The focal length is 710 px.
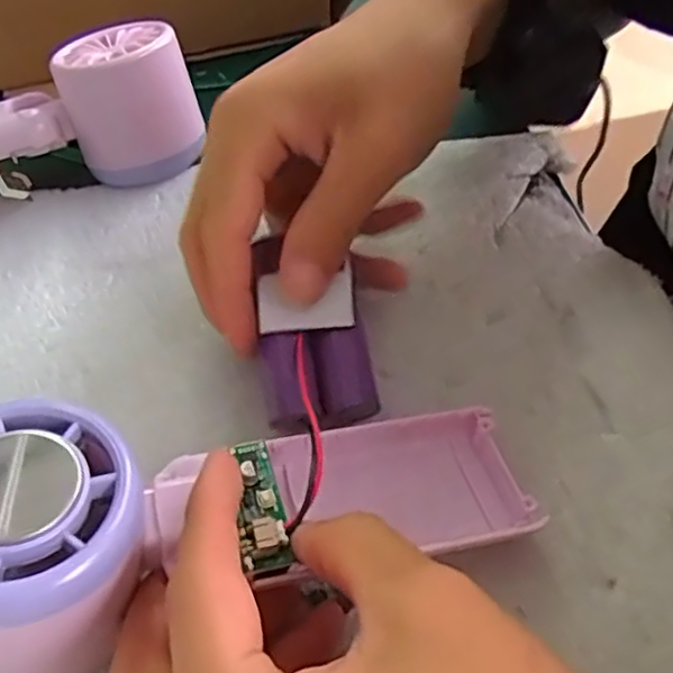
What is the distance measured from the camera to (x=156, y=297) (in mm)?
272

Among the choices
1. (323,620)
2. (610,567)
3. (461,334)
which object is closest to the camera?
(323,620)

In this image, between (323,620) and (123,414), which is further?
(123,414)

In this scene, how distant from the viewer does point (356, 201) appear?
0.228 metres

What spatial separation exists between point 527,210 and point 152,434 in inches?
7.11

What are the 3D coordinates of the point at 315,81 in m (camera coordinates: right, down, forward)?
(-0.007, -0.079, 0.219)

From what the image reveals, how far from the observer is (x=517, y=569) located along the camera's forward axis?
0.214 meters

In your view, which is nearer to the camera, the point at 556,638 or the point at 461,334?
the point at 556,638

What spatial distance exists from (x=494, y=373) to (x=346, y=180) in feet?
0.284

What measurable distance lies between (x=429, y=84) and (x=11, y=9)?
0.237 metres

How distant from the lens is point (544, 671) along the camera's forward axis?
0.134 meters

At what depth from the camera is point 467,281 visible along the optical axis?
0.926 feet

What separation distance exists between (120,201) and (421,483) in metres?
0.181

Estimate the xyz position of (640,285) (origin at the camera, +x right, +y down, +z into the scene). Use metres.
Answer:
(0.114, -0.020, 0.279)

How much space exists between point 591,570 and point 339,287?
0.369 feet

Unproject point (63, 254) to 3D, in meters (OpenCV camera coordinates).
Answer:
(-0.113, -0.034, 0.285)

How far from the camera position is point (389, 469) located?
0.736 ft

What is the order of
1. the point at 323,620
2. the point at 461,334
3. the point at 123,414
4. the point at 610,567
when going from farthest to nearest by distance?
the point at 461,334, the point at 123,414, the point at 610,567, the point at 323,620

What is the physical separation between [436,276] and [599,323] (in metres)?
0.061

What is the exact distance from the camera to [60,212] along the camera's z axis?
0.987 ft

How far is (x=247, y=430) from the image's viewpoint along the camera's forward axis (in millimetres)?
234

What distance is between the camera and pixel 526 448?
0.776 feet

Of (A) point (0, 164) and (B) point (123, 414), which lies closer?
(B) point (123, 414)
